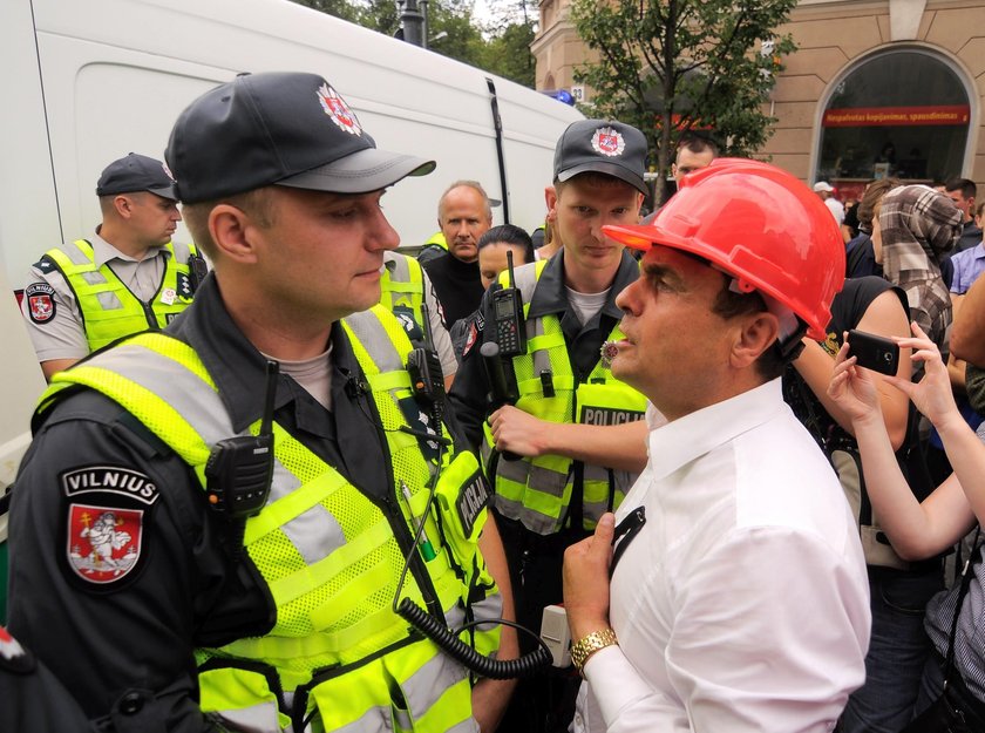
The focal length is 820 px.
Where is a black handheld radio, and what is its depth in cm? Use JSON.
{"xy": [244, 465], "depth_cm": 85.0}
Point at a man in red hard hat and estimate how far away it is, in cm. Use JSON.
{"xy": [724, 479], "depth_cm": 88.1}
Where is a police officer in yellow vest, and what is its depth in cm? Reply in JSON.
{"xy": [564, 387], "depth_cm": 146.4}
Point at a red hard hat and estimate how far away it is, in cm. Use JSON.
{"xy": [753, 233], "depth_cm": 89.8}
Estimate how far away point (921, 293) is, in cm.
193.2
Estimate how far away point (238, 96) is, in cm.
91.9
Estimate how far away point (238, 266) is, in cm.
99.1
